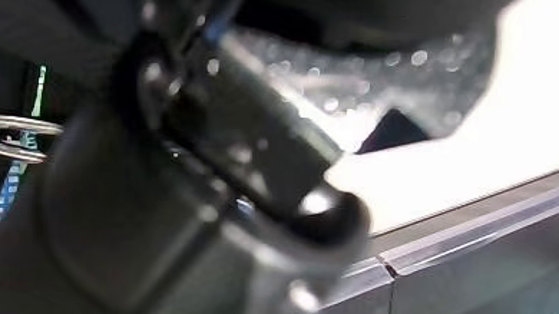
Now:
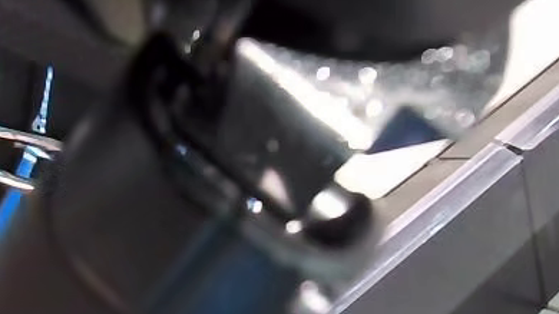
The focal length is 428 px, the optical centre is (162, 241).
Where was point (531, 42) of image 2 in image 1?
[449, 181]
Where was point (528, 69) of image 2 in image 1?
[439, 203]
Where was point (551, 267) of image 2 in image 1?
out of view
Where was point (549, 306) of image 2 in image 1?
out of view
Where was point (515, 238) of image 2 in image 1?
out of view
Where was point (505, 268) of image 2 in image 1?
out of view
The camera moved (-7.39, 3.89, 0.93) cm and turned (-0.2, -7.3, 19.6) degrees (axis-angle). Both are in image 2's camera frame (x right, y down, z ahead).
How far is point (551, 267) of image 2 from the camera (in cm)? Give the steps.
Same point in image 1: out of view, so can't triangulate
Depth ≈ 71.2 cm
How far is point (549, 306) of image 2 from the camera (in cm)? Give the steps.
Same point in image 1: out of view, so can't triangulate
Depth ≈ 70.3 cm
